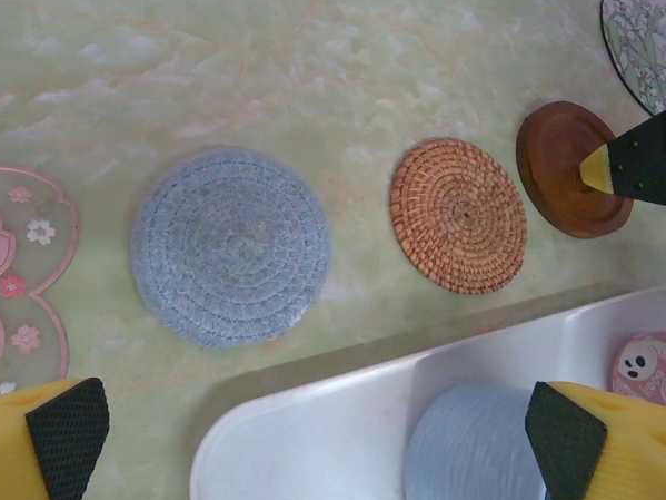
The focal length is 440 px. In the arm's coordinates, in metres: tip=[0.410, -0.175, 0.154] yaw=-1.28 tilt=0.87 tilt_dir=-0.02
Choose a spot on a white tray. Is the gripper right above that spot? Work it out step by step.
White tray: at (287, 457)
Where the gripper would land: (221, 372)
Error right in the picture ≈ 0.036 m
Error up in the picture ≈ -0.040 m
Picture right, in the arm's axes = (cos(yaw), sin(yaw)) = (cos(-1.28), sin(-1.28)) = (0.287, -0.958)
Picture up, in the arm's axes = (-sin(yaw), cos(yaw)) = (0.958, 0.287)
Move = error right × picture right + error up × picture up = 0.036 × (0.287, -0.958) + (-0.040) × (0.958, 0.287) = (-0.028, -0.046) m
Target = tip + move = (0.410, -0.175) + (-0.028, -0.046) = (0.382, -0.221) m
Distance to move = √((-0.028)² + (-0.046)²) = 0.054 m
Lined up (within 0.02 m)? 0.054 ≥ 0.02, so no
